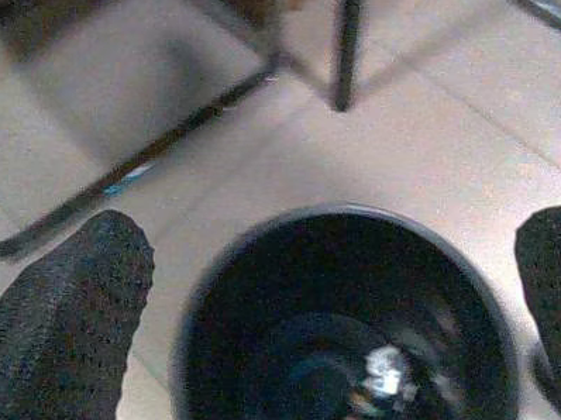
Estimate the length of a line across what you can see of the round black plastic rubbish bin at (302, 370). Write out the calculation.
Actual span: about 25.6 cm
Edges: (175, 370), (515, 370)
Apparent span = 515 - 175 = 340 px
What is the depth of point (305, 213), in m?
0.49
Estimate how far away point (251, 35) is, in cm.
91.6
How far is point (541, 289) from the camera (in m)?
0.10
